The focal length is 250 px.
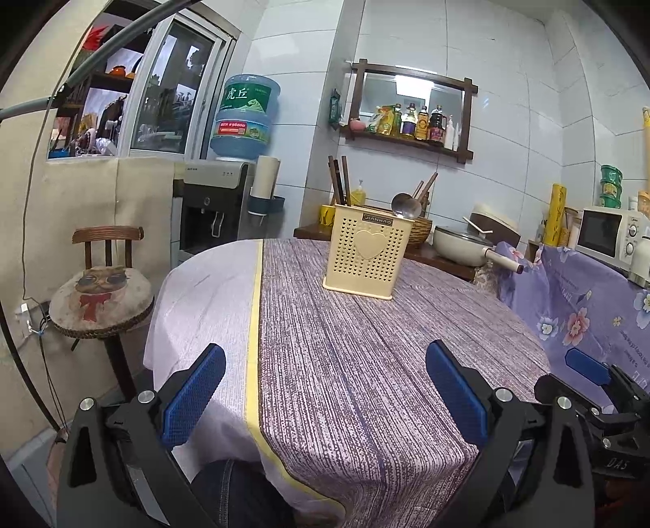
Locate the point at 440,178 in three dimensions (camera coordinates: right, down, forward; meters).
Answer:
(0.646, -0.534, 1.230)

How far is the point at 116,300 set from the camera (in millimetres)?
419

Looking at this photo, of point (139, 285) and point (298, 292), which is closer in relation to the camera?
point (298, 292)

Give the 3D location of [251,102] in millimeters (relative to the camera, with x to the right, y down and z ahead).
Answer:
(-300, -690, 804)

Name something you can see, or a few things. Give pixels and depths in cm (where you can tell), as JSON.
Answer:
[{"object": "cream perforated utensil holder", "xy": [368, 252], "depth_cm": 42.9}, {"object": "wooden chair", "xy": [104, 293]}, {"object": "round table", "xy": [366, 366], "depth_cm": 26.0}, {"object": "microwave", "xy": [609, 236]}, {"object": "water dispenser", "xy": [215, 203]}, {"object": "metal spoon", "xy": [405, 206], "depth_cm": 44.0}]

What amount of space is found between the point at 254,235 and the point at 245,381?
901 mm

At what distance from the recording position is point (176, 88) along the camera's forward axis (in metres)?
0.760

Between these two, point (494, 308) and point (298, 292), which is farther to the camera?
point (494, 308)

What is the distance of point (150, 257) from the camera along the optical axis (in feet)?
2.818

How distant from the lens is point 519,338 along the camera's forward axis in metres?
0.359

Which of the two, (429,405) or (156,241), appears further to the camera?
(156,241)

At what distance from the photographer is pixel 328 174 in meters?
1.307

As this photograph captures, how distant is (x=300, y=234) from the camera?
105.8 cm

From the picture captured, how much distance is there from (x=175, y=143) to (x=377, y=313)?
110.4 cm

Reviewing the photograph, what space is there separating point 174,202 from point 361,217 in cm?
91.4

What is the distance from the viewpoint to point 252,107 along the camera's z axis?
2.674 feet

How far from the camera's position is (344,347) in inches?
11.40

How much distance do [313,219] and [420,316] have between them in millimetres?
951
